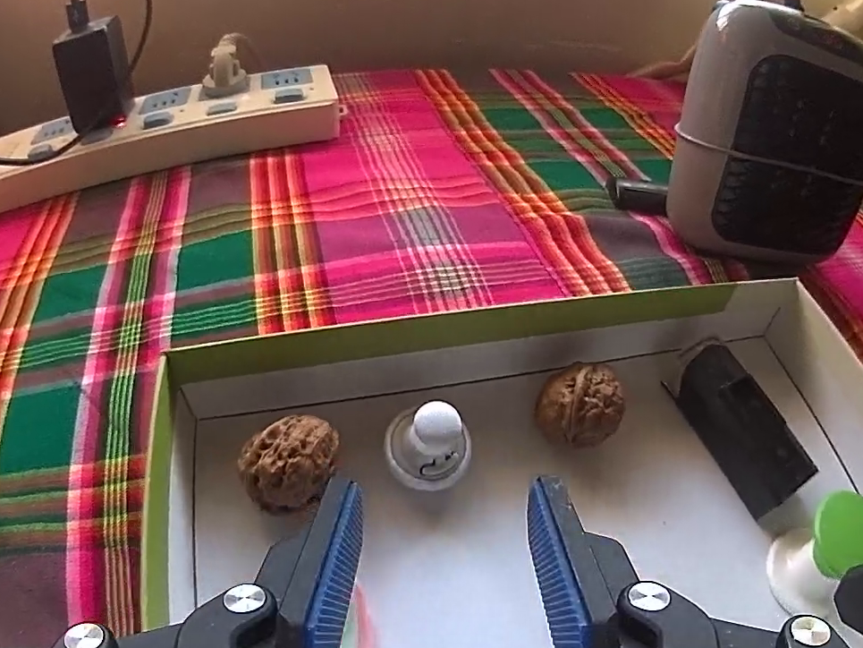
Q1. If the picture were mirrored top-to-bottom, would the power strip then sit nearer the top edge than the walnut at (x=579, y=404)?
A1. no

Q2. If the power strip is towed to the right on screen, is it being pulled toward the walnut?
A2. yes

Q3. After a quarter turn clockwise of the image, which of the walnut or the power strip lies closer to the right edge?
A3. the power strip

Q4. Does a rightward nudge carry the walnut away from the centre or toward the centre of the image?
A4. away from the centre

